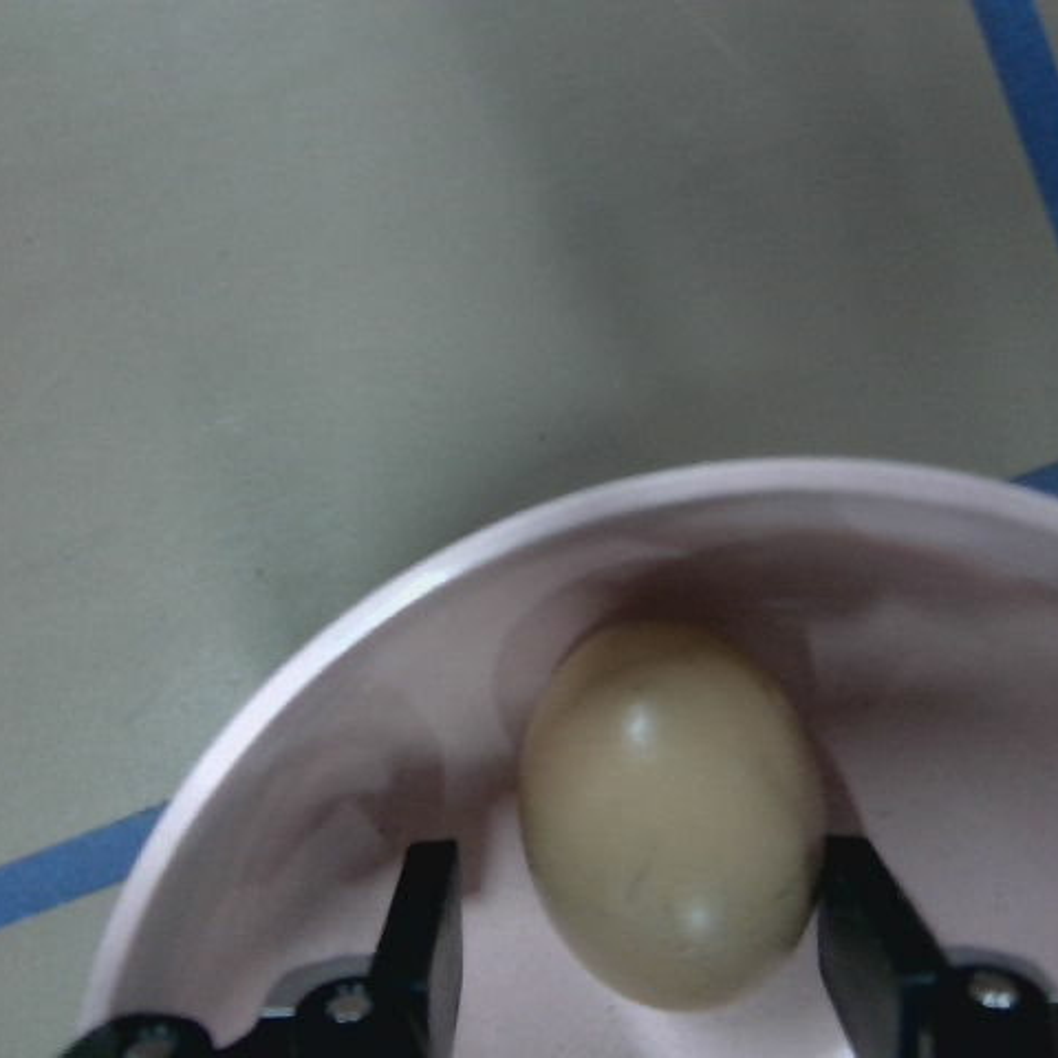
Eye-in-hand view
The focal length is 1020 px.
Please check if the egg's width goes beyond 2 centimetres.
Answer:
Yes
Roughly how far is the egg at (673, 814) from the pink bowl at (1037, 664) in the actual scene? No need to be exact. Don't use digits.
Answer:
Seven centimetres
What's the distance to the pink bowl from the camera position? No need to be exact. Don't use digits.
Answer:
Sixteen centimetres
